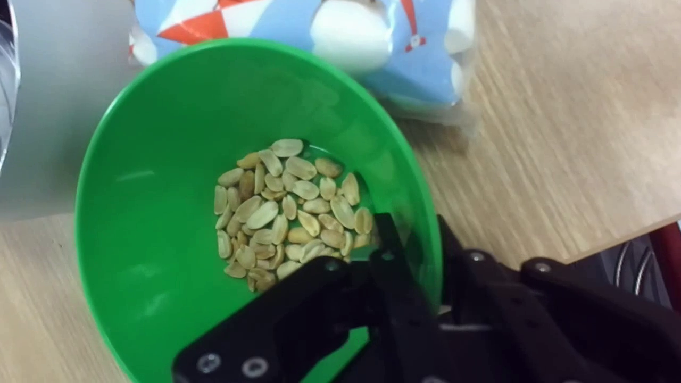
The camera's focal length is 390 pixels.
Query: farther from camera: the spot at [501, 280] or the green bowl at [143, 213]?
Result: green bowl at [143, 213]
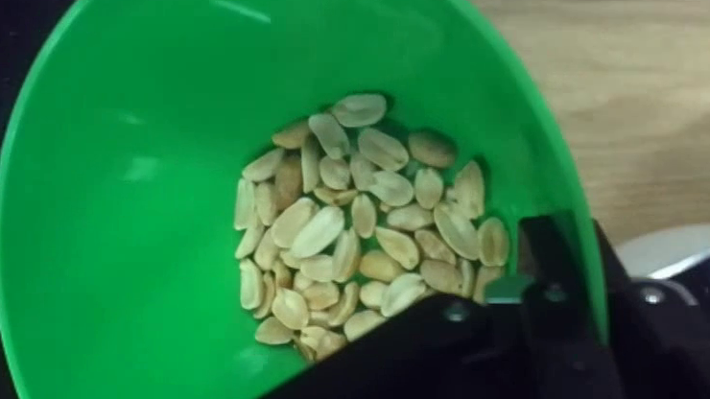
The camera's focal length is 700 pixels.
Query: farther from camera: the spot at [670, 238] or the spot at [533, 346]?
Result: spot at [670, 238]
